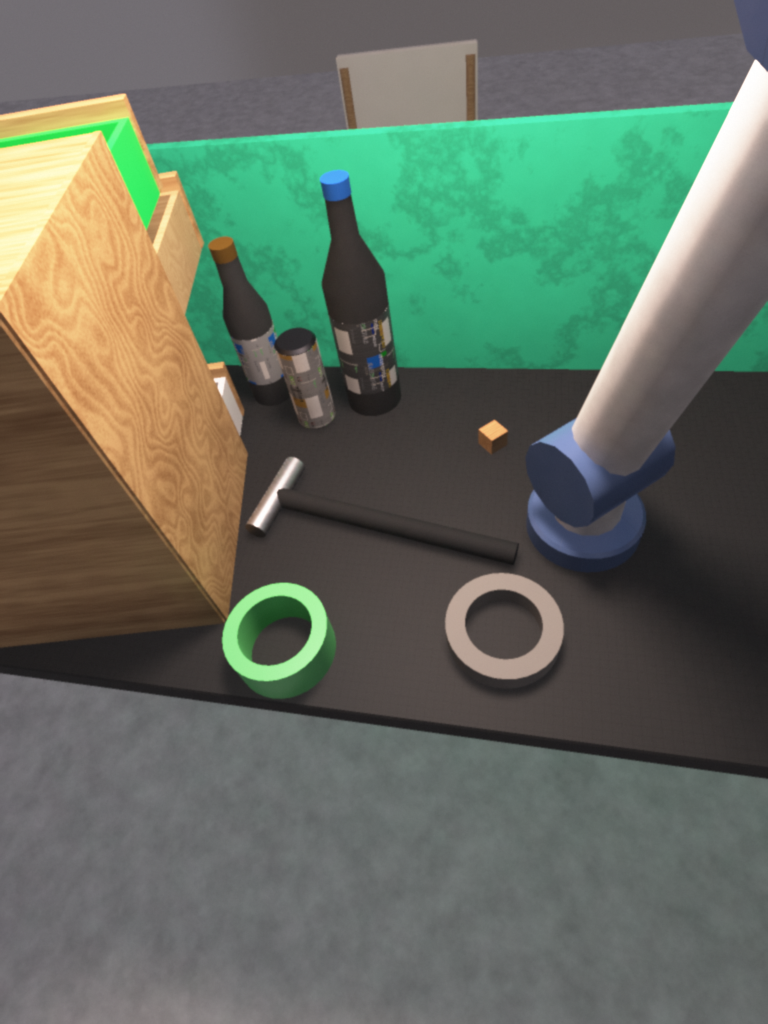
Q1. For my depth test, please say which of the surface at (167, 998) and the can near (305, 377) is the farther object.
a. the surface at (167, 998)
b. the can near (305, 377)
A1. a

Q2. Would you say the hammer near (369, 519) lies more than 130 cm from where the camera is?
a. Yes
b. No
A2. b

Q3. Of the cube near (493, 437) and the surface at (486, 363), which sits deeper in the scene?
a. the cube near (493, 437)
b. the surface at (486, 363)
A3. b

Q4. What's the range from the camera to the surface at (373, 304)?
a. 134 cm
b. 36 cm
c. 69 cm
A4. c

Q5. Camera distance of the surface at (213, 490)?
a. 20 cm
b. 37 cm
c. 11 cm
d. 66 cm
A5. d

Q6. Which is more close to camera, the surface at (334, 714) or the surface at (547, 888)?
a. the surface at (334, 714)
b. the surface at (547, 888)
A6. a

